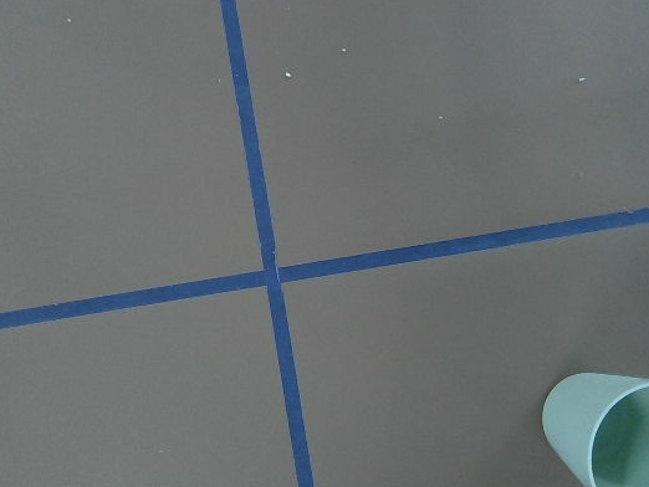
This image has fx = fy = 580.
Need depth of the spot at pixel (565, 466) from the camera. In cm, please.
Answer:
Its depth is about 36.8 cm.
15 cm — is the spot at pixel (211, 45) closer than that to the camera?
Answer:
No.
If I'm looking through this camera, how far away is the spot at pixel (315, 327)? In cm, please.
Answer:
Maybe 36.4 cm.
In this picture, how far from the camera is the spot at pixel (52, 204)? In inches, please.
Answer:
Estimated at 14.1 in.
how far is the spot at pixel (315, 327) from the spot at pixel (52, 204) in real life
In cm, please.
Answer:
They're about 18.3 cm apart.
